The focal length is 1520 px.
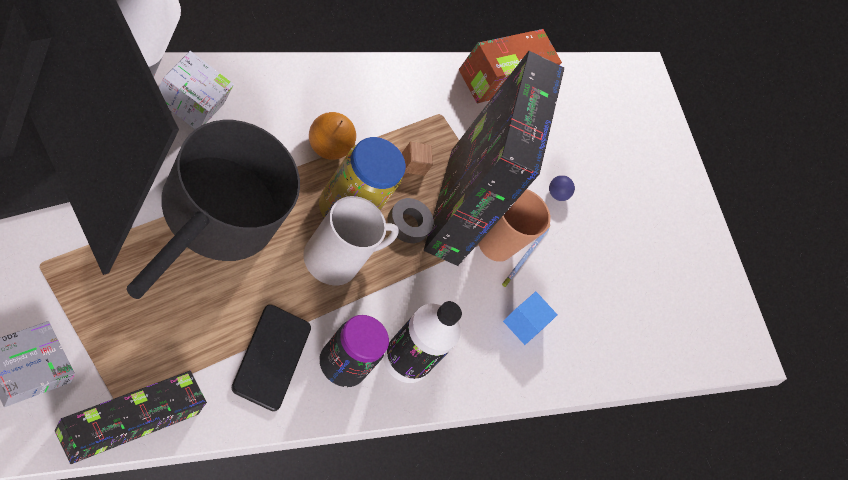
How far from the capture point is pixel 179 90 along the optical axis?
2.105 metres

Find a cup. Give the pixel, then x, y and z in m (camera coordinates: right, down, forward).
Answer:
[517,227], at (0.139, -0.019, 2.252)

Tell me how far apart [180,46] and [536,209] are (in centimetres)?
142.6

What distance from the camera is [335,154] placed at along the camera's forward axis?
2177 millimetres

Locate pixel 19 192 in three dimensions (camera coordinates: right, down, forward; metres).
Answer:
(-0.528, -0.062, 1.981)

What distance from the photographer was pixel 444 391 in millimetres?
2103

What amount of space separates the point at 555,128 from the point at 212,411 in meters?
0.781

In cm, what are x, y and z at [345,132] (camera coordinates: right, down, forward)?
(-11.2, -15.4, 217.0)

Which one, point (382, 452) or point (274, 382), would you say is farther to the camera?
point (382, 452)

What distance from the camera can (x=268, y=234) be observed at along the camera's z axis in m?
2.035

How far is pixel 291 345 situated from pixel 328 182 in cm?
25.5

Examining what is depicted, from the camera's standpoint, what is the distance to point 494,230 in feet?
7.185

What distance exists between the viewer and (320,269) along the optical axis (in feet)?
6.851

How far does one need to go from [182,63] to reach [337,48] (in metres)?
1.459

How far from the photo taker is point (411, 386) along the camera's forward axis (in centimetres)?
208.6

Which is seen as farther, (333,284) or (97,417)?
(333,284)

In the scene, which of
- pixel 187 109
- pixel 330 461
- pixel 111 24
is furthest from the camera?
pixel 330 461

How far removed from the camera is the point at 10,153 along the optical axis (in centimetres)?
199.6
